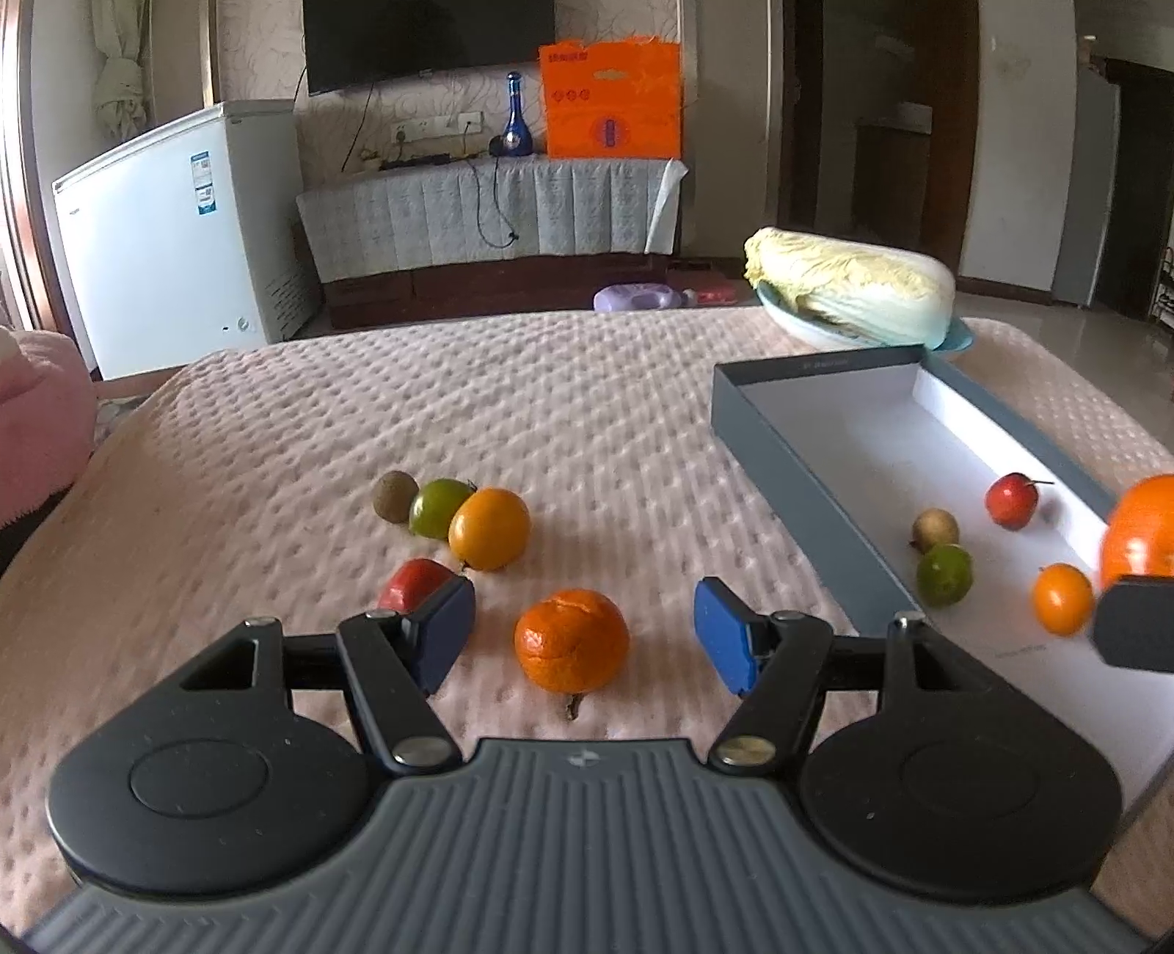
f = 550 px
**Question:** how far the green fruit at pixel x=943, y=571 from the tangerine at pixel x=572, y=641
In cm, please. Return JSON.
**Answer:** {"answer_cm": 15.5}

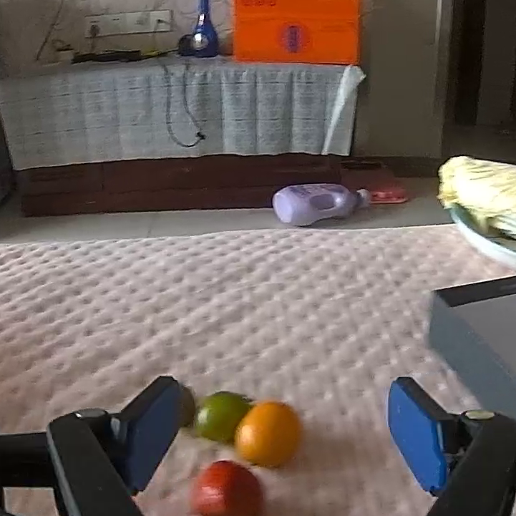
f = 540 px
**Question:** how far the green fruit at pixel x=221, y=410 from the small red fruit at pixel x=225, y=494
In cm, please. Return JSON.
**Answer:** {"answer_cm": 6.4}

